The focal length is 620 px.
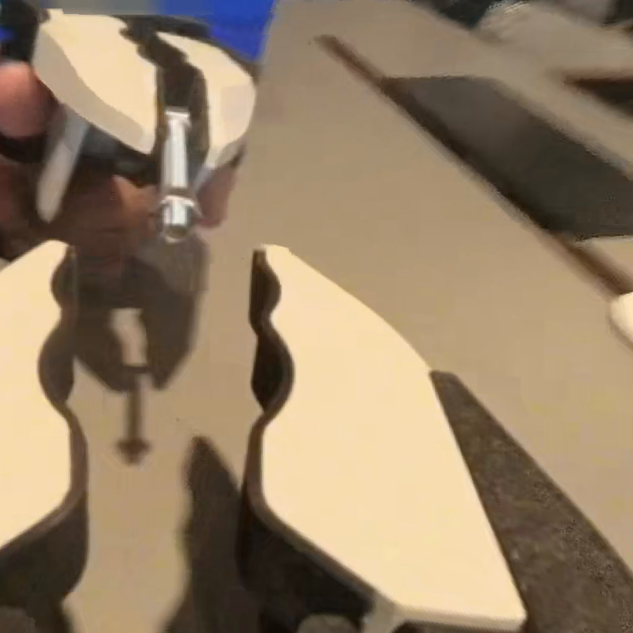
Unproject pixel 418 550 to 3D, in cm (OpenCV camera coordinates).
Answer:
(0.9, 2.4, 7.1)

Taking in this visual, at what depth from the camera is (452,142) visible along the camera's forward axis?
479 millimetres

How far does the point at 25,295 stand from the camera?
0.313ft

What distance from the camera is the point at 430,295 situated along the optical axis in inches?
12.50

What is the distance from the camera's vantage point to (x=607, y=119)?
0.554 metres

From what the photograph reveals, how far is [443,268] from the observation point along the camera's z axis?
340 millimetres

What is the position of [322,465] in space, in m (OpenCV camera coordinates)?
(-0.001, 0.018, 0.078)

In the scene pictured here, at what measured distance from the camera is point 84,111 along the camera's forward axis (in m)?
0.143

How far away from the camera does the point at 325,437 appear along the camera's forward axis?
8.2 cm

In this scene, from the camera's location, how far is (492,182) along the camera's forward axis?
440 millimetres

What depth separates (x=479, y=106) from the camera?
21.16 inches
